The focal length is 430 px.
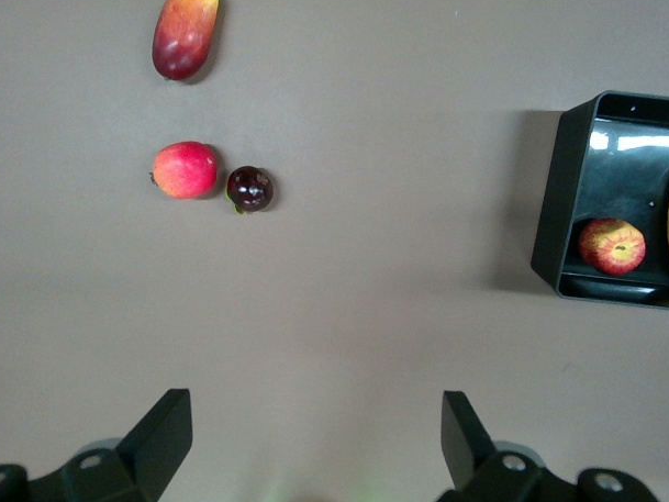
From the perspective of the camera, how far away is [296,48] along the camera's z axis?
56.3 cm

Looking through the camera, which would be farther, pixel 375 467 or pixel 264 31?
pixel 375 467

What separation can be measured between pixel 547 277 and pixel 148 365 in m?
0.599

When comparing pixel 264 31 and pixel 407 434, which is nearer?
pixel 264 31

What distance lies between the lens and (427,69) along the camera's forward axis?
560 millimetres

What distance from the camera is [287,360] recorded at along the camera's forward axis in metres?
0.658

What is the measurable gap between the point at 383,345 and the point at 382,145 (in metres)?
0.295

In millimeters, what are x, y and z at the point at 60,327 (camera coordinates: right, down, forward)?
(-425, 120, 666)

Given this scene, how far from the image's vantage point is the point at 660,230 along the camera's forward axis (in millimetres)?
588

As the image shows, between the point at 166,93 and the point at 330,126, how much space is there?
229mm

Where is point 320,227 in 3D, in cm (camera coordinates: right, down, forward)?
(-2.0, -3.3, 61.2)

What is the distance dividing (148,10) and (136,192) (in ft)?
0.798

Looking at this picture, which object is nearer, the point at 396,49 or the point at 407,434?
the point at 396,49

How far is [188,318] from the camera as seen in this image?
65.2 cm

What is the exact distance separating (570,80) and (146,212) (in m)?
0.613

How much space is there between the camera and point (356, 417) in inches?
26.49

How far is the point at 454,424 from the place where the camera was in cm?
13.2

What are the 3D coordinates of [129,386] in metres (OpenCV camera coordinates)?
(-0.328, 0.216, 0.681)

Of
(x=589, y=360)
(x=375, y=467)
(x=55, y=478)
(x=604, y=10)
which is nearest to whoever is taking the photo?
(x=55, y=478)

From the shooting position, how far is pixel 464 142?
57.7cm

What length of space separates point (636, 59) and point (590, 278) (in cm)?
29.7

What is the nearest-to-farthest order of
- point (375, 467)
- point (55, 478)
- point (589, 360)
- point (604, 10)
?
1. point (55, 478)
2. point (604, 10)
3. point (589, 360)
4. point (375, 467)

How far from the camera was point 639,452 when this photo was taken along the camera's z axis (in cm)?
66.0
